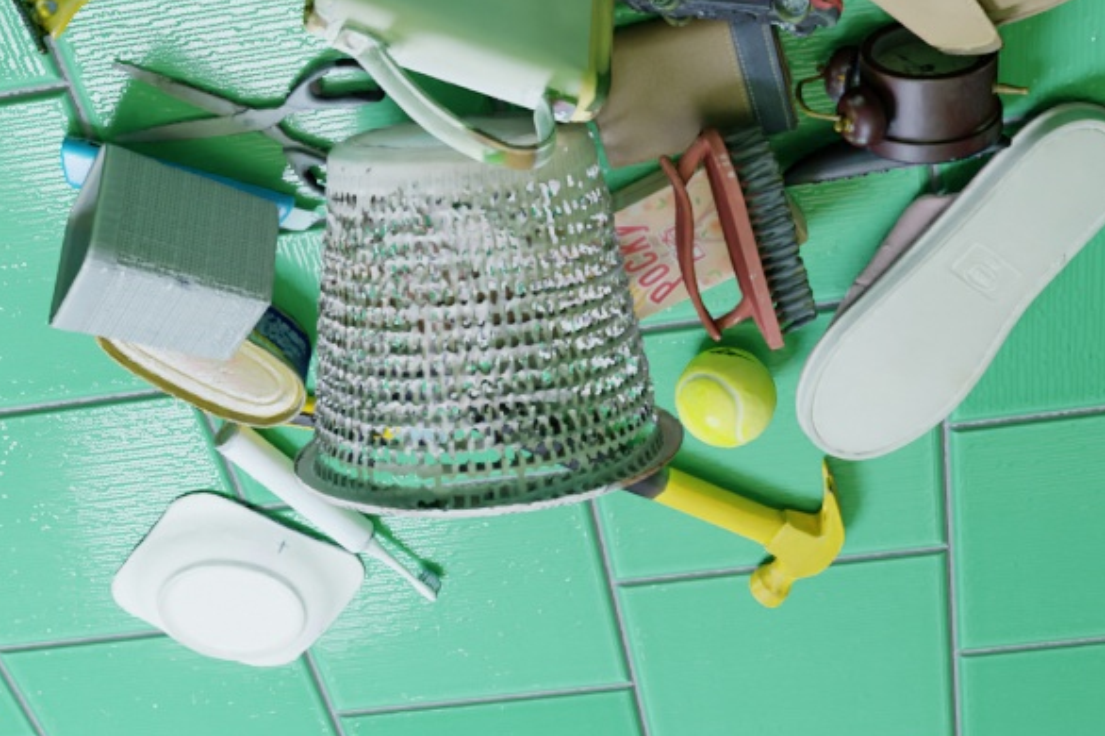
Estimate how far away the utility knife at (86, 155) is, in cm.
106.8
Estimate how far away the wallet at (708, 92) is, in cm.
99.8
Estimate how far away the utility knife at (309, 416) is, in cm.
118.9
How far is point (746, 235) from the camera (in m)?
0.977
